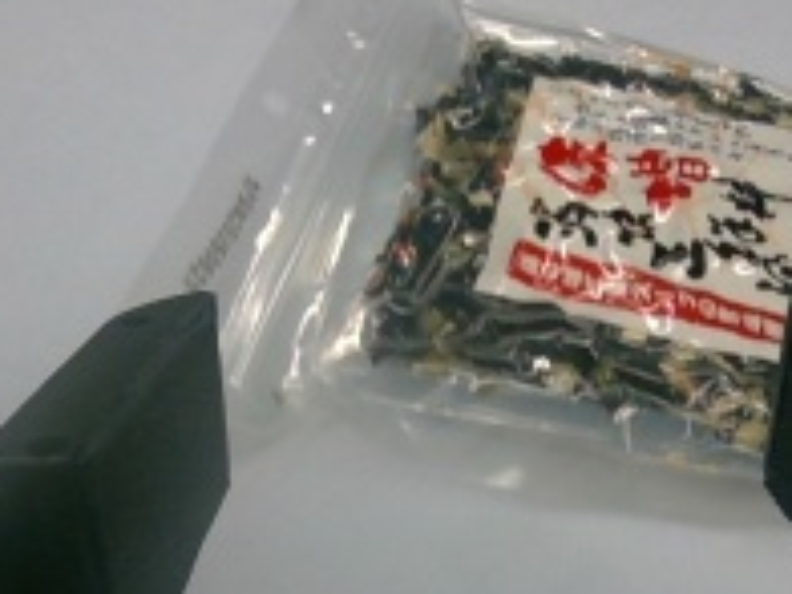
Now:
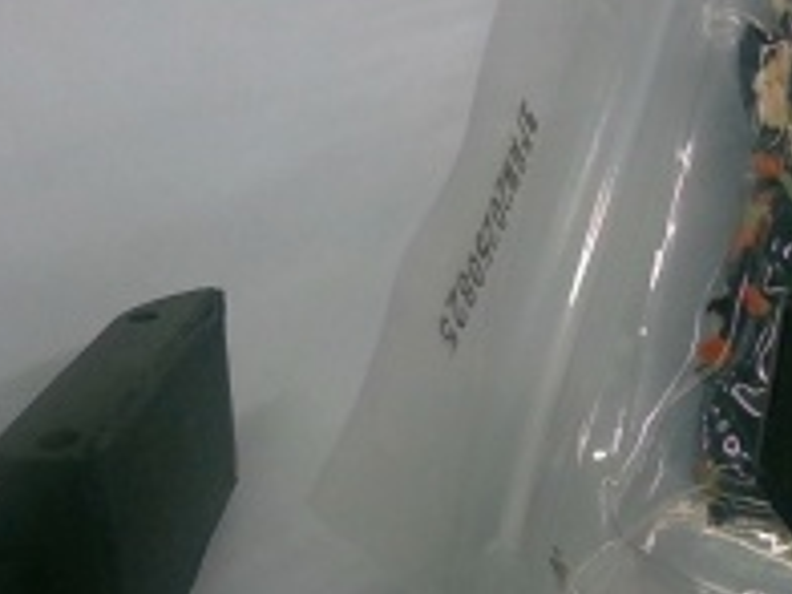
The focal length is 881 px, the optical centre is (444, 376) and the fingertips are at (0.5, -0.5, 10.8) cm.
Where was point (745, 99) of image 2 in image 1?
[413, 148]
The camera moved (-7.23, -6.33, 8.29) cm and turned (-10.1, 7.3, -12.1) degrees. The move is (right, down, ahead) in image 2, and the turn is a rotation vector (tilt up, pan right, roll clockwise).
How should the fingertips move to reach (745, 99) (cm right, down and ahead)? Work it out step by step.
Same point in image 1: (413, 148)
Lens distortion: small
Corrected for the turn = (413, 148) rotated by (10.1, -7.3, 12.1) degrees = (364, -44)
Disparity in x = 364 - 745 = -381 px
Pixels from centre = 364 - 444 = -80 px
Depth = (focal length * move right - pixels from centre * move ahead) / disparity = (881 * (-7.23) - (-80) * 8.29) / (-381) = (-6369.63 - (-663.2)) / (-381) = -5706.43 / (-381) = 15.0 cm
Right of the camera = (x - centre x) * depth / focal length = (745 - 444) * 15.0 / 881 = 5.1 cm
Down from the camera = (y - centre y) * depth / focal length = (99 - 376) * 15.0 / 881 = -4.7 cm
From the fingertips = (right, down, depth) - fingertips = (5.1, -4.7, 15.0) - (0.5, -0.5, 10.8) = (4.6, -4.2, 4.2) cm
If I closed now, would that point be between the fingertips? no
